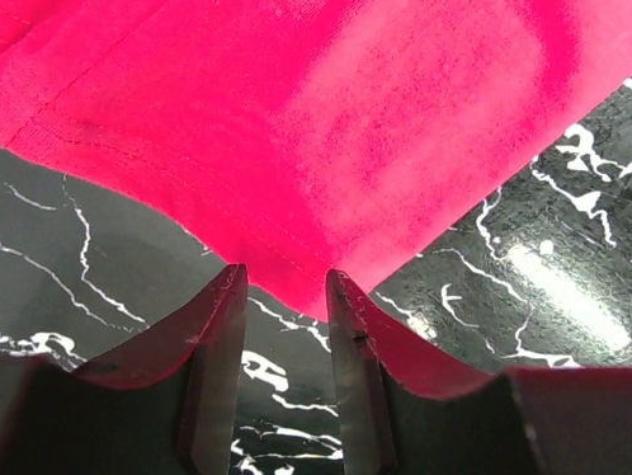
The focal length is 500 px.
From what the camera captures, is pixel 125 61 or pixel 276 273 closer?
pixel 125 61

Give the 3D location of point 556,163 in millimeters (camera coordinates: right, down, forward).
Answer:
(75, -23, 156)

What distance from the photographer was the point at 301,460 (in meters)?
0.260

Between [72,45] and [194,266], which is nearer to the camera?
[72,45]

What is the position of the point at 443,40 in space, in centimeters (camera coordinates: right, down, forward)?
(3.3, -5.1, 12.6)

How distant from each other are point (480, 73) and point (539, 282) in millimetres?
91

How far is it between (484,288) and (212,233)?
4.05 inches

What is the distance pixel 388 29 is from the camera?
0.124 m

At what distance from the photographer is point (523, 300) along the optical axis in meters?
0.192

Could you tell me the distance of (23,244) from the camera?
17.1 cm

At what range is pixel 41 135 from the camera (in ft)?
0.380

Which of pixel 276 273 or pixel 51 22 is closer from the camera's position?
pixel 51 22

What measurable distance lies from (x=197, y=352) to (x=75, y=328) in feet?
0.460

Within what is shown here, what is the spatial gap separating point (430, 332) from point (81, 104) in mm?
151

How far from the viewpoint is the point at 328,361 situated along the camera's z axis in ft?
0.697

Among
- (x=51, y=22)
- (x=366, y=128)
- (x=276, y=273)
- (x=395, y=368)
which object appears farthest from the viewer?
(x=276, y=273)

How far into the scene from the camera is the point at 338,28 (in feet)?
0.398

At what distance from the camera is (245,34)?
0.120 m

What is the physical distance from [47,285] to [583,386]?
0.191 metres

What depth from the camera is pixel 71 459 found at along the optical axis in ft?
0.120

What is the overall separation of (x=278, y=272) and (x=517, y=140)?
0.273 ft

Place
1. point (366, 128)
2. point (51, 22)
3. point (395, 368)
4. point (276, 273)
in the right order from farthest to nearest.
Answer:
point (276, 273)
point (366, 128)
point (51, 22)
point (395, 368)

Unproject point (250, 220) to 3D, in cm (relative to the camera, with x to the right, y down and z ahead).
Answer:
(-2.1, -0.5, 15.5)
